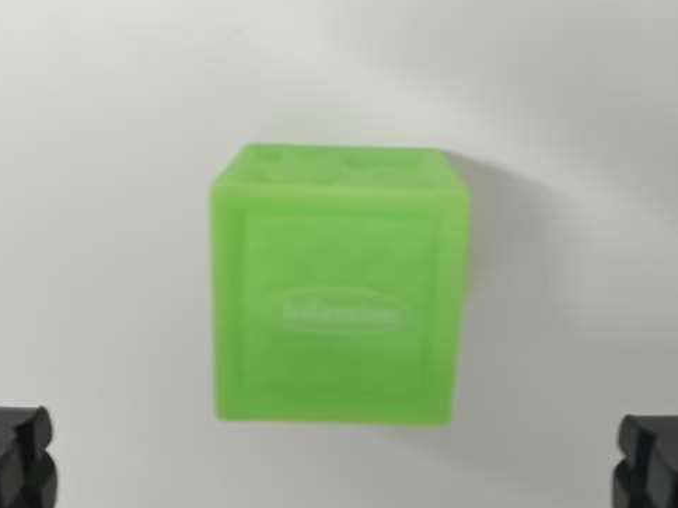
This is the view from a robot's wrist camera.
Is the spot at pixel <220, 202> set back farther from the camera than the spot at pixel <555, 476>?
no

Not the pixel distance, the real one: how far is the spot at pixel <220, 202> from the spot at pixel <165, 500> in centimetres?
12.5 cm

From where this photo was taken, how far away is the spot at pixel <608, 438> in centimetres?
22.0 cm

Is the spot at pixel <341, 487> less than 30 cm out from the lens?
yes

Estimate the camera's range to the spot at pixel <402, 73>. [centimetres]
18.9 cm

Find the depth of the spot at pixel <144, 143>. [centimetres]
19.6 cm

